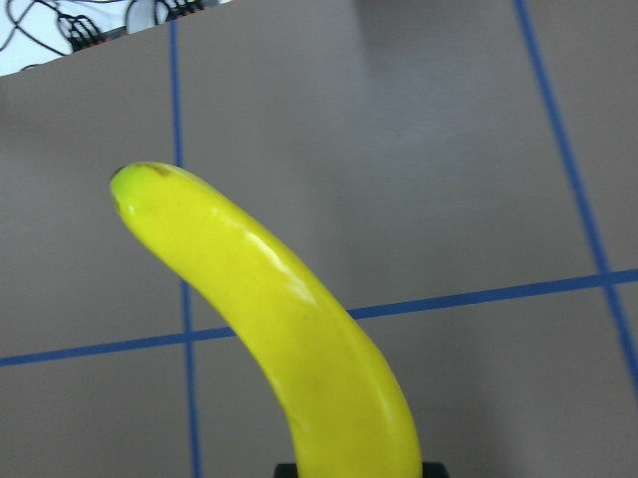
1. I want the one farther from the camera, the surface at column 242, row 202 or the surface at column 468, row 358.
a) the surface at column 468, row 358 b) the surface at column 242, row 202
b) the surface at column 242, row 202
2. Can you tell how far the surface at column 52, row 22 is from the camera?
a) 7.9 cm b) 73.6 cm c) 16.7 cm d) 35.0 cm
b) 73.6 cm
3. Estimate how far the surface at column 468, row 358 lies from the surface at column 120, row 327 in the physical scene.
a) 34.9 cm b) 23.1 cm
a) 34.9 cm
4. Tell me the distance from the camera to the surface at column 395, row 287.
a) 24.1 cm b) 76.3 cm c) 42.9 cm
c) 42.9 cm
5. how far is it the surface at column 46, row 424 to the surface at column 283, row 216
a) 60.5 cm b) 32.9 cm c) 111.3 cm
b) 32.9 cm
